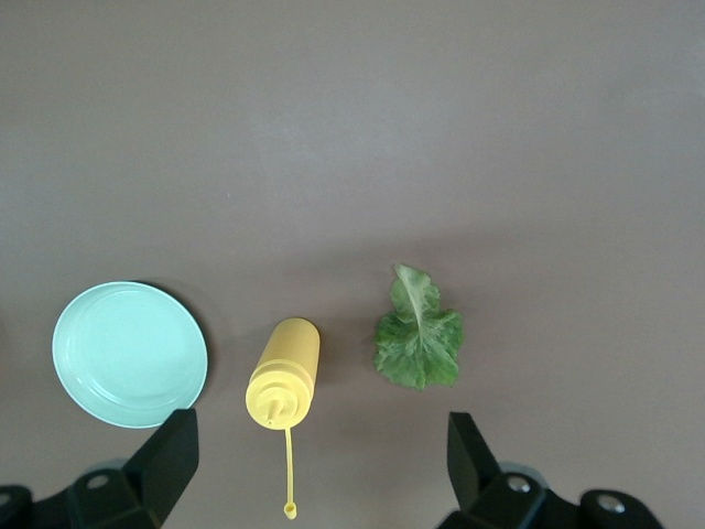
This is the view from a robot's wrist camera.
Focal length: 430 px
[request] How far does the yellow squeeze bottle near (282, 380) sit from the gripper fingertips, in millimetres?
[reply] 243
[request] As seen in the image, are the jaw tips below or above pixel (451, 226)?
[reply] below
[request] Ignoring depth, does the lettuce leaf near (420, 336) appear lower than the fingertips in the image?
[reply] no
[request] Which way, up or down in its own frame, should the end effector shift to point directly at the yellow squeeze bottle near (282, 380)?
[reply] down
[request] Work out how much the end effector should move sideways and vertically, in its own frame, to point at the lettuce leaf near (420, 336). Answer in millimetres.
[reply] right: 97 / down: 73
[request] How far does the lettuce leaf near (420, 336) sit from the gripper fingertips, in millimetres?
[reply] 391
